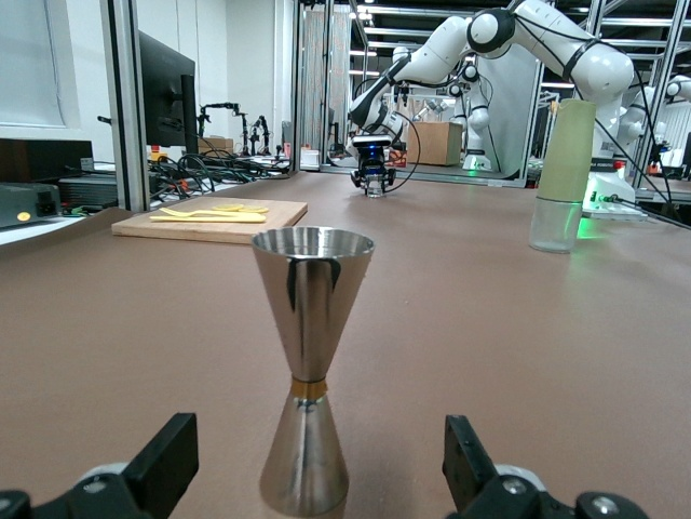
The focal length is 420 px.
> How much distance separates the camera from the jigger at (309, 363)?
0.166 m
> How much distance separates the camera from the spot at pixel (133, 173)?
0.720 m
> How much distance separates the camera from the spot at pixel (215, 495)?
0.183 m
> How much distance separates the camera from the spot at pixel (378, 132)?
1.317 m
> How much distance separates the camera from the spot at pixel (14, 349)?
0.290 m
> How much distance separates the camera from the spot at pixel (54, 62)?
2.814 m
